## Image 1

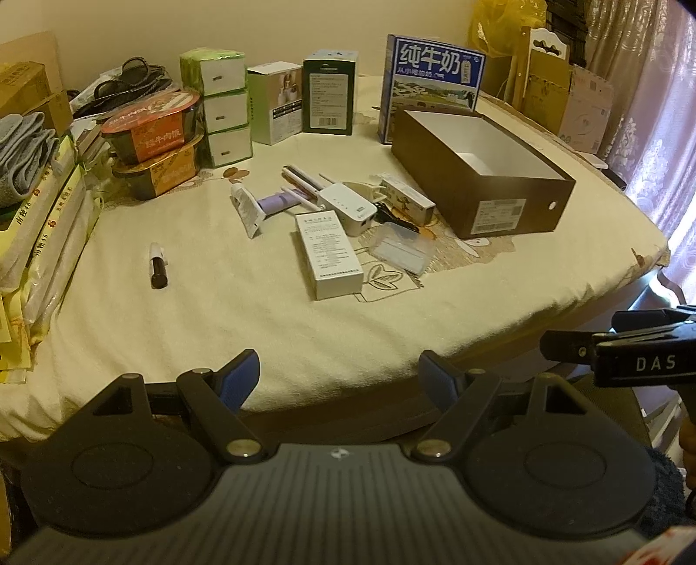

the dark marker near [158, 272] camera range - 0.401 metres
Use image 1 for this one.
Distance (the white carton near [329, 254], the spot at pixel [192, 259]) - 0.212 metres
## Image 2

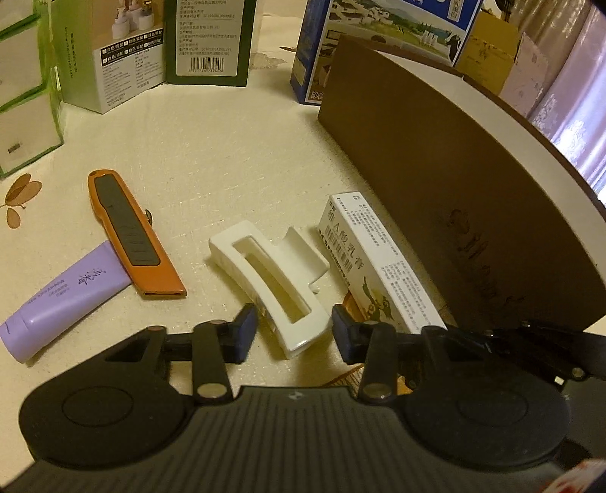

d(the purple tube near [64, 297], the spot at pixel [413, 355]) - 0.191 metres
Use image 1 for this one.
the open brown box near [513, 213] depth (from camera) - 0.483 metres
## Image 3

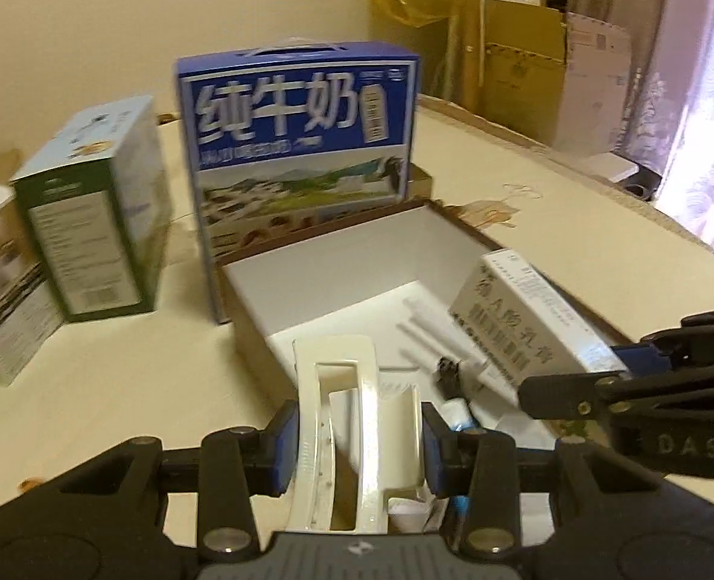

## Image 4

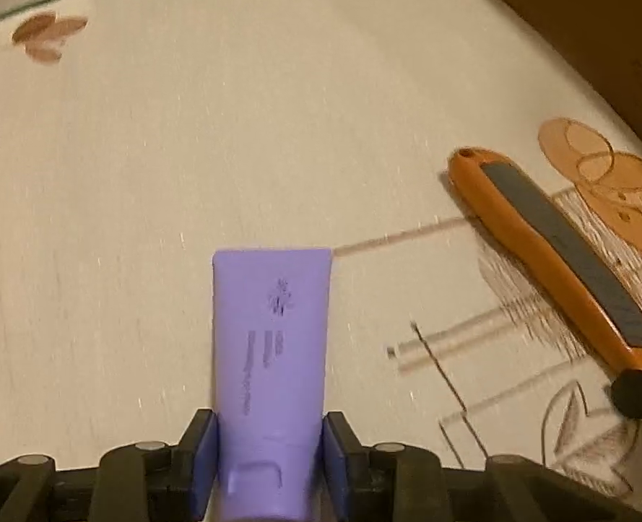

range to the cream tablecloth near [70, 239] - 0.210 metres
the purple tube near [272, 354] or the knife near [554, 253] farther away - the knife
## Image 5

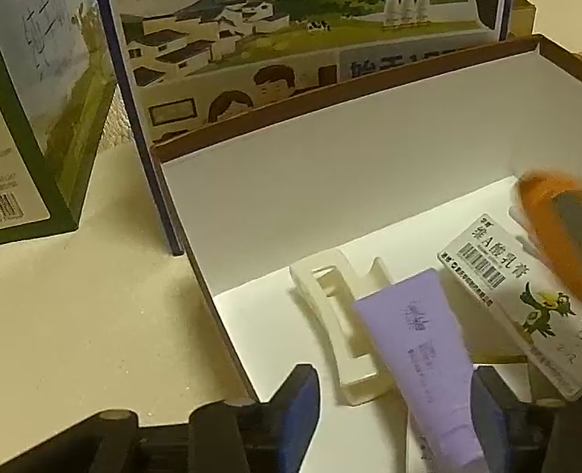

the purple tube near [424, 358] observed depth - 0.246 metres
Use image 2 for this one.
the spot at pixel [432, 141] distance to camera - 0.183 metres
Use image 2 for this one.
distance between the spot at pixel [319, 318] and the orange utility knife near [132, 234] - 0.133 metres
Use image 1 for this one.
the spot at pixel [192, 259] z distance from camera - 0.450 metres
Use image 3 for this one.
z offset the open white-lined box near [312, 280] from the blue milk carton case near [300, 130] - 0.077 metres
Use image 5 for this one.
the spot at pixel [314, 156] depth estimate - 0.310 metres
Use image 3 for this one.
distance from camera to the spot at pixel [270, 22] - 1.072 metres
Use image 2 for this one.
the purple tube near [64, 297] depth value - 0.130 metres
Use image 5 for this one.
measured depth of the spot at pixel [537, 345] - 0.243 metres
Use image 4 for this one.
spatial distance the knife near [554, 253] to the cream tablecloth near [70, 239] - 0.200 metres
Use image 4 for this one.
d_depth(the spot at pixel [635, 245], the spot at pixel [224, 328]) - 0.075 metres
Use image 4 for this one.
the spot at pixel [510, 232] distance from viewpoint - 0.216 metres
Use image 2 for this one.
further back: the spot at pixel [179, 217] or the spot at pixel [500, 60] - the spot at pixel [500, 60]
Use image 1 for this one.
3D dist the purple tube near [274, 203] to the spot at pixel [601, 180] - 1.076 metres
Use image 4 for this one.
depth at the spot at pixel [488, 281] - 0.214 metres
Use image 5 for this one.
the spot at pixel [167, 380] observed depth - 0.315 metres
